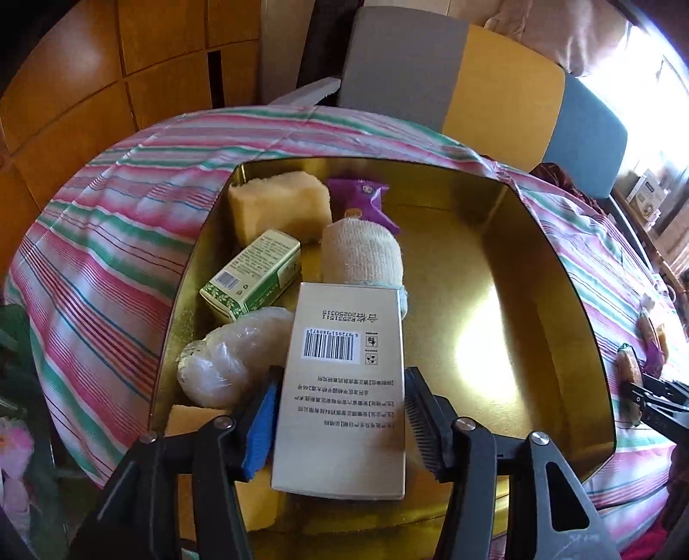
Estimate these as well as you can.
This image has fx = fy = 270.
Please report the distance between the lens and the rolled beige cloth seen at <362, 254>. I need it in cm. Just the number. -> 16.0
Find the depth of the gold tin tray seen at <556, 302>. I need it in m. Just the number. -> 0.172
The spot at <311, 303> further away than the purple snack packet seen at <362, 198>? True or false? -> false
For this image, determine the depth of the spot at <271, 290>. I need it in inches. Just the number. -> 6.8
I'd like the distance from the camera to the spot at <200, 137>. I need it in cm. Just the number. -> 34.1
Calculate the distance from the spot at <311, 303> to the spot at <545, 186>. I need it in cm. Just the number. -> 54.8
